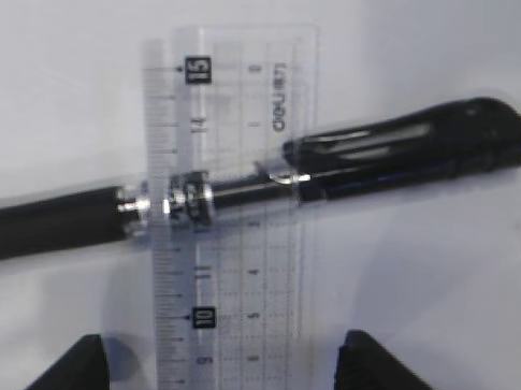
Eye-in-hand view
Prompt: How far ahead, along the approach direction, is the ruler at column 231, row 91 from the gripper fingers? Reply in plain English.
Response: The gripper's remaining advance to be level with the ruler at column 231, row 91 is 1.3cm.

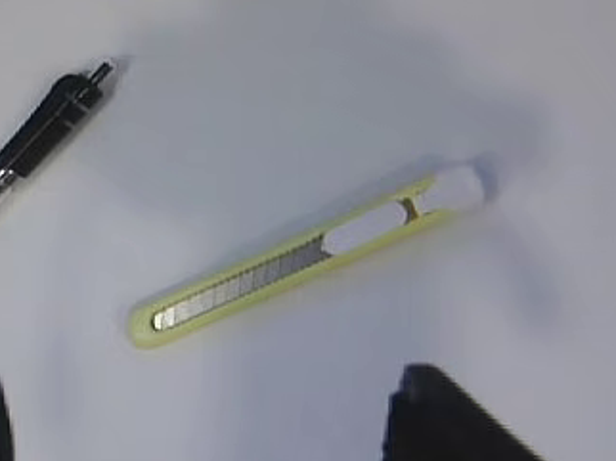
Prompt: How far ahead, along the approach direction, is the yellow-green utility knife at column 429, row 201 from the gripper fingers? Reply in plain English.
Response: The gripper's remaining advance to be level with the yellow-green utility knife at column 429, row 201 is 16.7cm.

